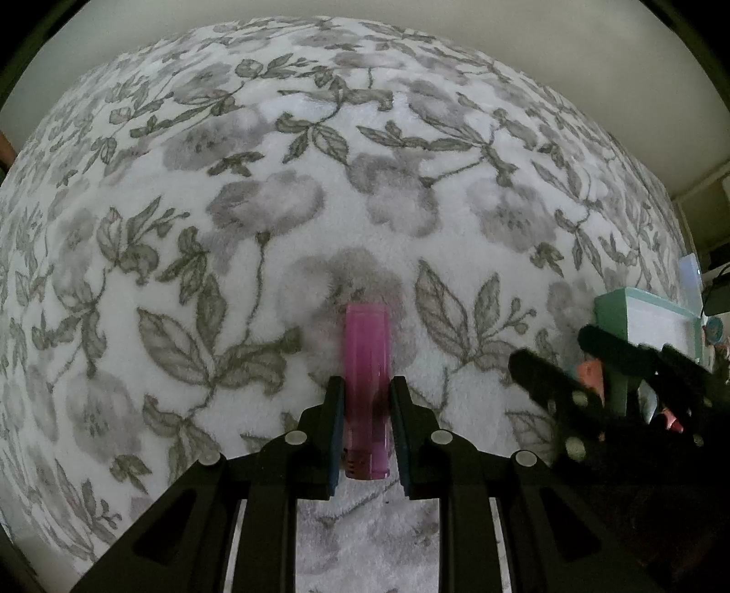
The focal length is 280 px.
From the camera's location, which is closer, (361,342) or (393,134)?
(361,342)

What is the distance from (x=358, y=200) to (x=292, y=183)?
0.127 ft

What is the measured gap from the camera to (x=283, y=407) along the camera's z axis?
4.66 inches

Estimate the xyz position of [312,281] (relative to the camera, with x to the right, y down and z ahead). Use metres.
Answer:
(-0.024, -0.015, 0.132)

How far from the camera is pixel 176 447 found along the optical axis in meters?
0.10

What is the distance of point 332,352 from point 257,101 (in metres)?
0.19

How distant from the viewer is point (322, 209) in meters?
0.14

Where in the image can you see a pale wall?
(547, 36)

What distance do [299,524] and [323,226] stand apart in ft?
0.50

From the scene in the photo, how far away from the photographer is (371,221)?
14.2cm

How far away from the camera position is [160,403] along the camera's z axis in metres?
0.11

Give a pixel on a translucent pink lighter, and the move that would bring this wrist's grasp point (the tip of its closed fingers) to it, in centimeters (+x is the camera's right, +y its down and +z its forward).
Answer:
(367,365), offset (0.2, -1.3, -1.3)

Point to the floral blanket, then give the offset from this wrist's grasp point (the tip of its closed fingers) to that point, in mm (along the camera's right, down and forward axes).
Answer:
(273, 182), offset (-51, -109, 10)

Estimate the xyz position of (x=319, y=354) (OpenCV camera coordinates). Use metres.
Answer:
(-0.020, 0.018, 0.125)

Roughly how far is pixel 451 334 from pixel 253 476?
0.358ft

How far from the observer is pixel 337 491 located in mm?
113

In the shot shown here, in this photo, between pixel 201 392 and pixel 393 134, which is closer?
pixel 201 392

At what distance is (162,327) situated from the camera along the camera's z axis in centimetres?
11.6

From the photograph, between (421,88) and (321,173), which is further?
(421,88)

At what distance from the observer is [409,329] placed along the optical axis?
0.437ft
